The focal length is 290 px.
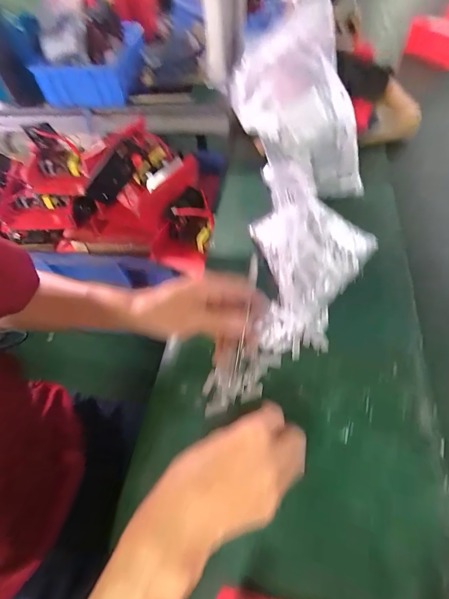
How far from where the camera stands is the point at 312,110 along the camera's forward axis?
43.3 centimetres

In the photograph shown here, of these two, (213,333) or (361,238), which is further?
(361,238)

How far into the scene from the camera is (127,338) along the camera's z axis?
1.286 m

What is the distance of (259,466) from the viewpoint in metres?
0.229

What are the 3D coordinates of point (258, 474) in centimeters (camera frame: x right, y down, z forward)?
(2.6, 13.4, 22.5)

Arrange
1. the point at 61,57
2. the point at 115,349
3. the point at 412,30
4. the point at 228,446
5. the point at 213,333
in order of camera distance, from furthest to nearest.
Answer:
the point at 115,349 > the point at 412,30 > the point at 61,57 > the point at 213,333 > the point at 228,446

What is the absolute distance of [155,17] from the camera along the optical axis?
1017 millimetres

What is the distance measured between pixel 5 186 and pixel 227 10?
0.580 metres

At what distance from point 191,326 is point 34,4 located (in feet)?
3.105

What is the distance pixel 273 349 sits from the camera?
36.3 centimetres

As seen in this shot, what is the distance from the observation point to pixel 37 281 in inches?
13.83

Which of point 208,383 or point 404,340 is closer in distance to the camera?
point 208,383

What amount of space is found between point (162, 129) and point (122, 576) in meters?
0.846

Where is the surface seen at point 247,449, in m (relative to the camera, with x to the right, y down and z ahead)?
(0.018, 0.120, 0.235)

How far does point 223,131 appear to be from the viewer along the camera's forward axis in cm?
73.9

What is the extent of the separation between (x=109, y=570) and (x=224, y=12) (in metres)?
0.842

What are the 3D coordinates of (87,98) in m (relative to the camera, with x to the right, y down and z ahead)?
(-0.322, -0.474, 0.693)

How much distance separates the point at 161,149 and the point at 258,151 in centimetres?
20.1

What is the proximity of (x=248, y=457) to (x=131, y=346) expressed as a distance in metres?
1.152

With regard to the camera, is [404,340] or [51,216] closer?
[404,340]

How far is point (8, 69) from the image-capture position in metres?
0.667

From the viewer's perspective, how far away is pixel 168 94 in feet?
2.397

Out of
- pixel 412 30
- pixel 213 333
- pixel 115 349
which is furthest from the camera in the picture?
pixel 115 349
